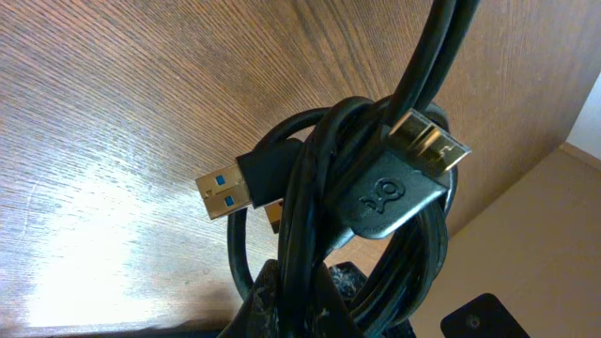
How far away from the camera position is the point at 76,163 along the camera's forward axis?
17.2 centimetres

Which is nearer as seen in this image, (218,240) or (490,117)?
(218,240)

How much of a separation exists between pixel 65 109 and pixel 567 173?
101.5 centimetres

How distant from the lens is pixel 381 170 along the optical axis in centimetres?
8.0

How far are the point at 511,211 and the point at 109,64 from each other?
924mm

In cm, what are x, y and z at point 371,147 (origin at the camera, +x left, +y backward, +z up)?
(-1.9, -8.2, 0.6)

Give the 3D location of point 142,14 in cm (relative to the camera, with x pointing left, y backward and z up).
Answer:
(7.5, -14.3, 7.4)

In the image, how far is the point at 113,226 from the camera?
0.213 metres

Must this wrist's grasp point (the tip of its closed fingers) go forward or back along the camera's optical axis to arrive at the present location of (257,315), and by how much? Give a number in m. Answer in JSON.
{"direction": "back", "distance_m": 0.033}

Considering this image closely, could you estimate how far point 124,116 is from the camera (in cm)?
17.0

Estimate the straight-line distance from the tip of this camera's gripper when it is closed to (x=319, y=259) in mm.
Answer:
13

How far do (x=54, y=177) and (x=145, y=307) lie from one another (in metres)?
0.180

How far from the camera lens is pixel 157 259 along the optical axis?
0.854ft

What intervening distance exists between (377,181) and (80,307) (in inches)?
11.21

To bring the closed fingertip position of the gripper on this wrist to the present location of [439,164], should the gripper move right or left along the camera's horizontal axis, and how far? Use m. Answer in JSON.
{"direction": "right", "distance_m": 0.037}

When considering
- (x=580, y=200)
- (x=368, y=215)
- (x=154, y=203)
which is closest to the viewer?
(x=368, y=215)

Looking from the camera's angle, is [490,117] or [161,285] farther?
[490,117]

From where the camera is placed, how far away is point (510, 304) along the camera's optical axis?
707mm

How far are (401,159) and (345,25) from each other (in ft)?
0.526

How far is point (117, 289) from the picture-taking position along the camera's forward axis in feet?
0.846

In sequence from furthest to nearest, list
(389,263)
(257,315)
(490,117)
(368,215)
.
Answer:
(490,117)
(389,263)
(368,215)
(257,315)

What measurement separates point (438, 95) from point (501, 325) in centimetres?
22.4

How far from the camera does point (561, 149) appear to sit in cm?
80.3

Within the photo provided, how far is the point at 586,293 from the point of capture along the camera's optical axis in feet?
2.161

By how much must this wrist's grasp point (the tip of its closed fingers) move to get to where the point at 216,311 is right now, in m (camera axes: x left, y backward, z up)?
(0.104, -0.282, -0.142)

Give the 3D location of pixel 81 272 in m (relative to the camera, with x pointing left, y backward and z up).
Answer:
(0.164, -0.225, -0.077)
